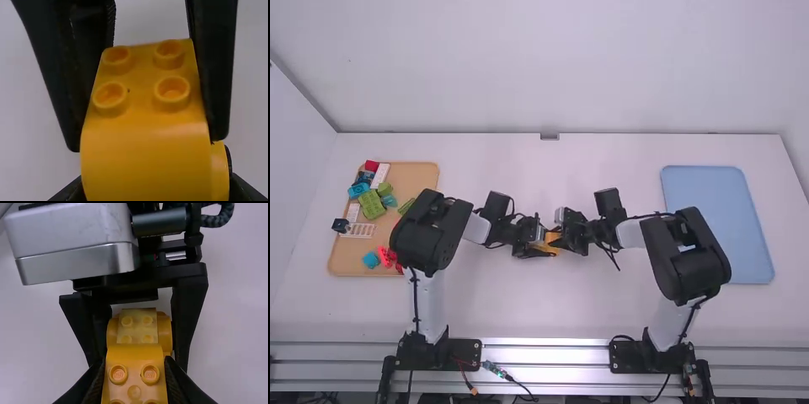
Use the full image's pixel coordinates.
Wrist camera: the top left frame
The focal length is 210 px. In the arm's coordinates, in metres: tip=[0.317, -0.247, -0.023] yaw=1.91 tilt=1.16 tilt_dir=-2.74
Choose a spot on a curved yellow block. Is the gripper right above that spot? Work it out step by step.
Curved yellow block: at (145, 161)
Where the gripper would land: (156, 185)
Offset right in the picture ≈ 0.003 m
Offset up in the picture ≈ -0.010 m (measured in the arm's xy plane; from this camera angle, the point appears above the landing spot)
Picture right, in the arm's axes = (cos(yaw), sin(yaw)) = (cos(1.91), sin(1.91)) = (-0.333, 0.943)
Picture up, in the arm's axes = (-sin(yaw), cos(yaw)) = (-0.943, -0.333)
Move = offset right × picture right + offset up × picture up = 0.003 × (-0.333, 0.943) + (-0.010) × (-0.943, -0.333) = (0.008, 0.006) m
New position = tip + move = (0.317, -0.247) + (0.008, 0.006) = (0.325, -0.241) m
Length of the move = √(0.008² + 0.006²) = 0.010 m
Lined up (within 0.02 m)? 0.010 < 0.02, so yes
